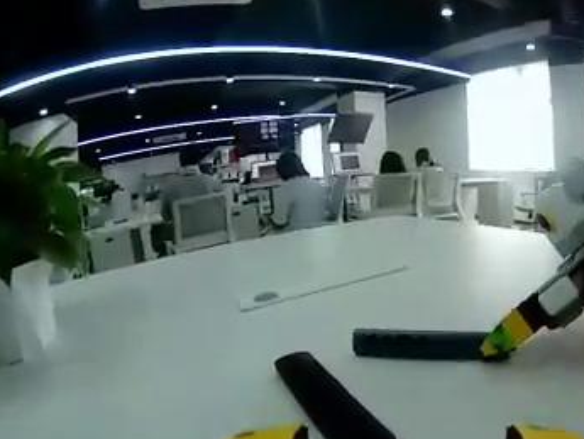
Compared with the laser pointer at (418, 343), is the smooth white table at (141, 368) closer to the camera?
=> No
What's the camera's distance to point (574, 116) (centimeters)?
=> About 350.9 cm
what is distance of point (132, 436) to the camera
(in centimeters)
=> About 23.4 cm
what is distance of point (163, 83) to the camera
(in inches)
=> About 197.3 in
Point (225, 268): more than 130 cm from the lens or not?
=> No
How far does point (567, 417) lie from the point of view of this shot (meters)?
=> About 0.159 m
